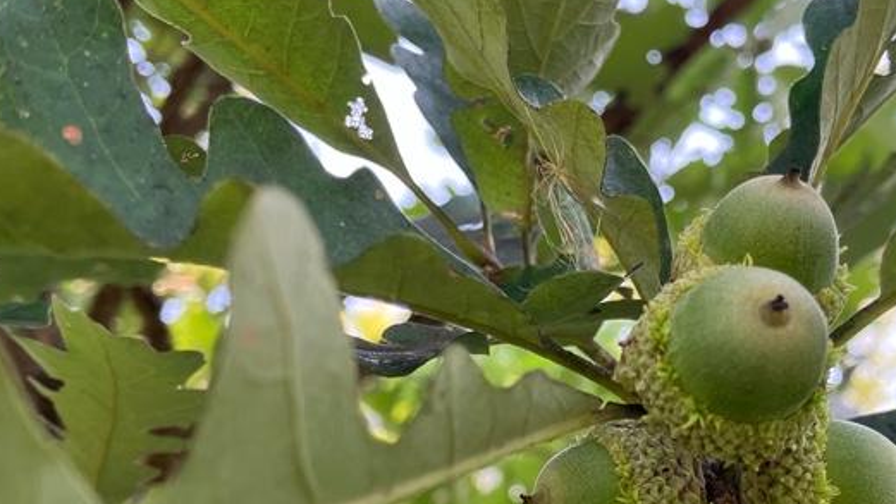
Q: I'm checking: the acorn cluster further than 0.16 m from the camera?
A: yes
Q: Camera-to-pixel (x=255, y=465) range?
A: 0.209 m
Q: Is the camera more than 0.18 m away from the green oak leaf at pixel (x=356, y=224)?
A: yes
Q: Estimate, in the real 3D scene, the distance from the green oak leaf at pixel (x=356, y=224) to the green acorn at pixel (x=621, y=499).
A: 0.048 m
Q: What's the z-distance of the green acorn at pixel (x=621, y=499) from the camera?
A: 0.272 m
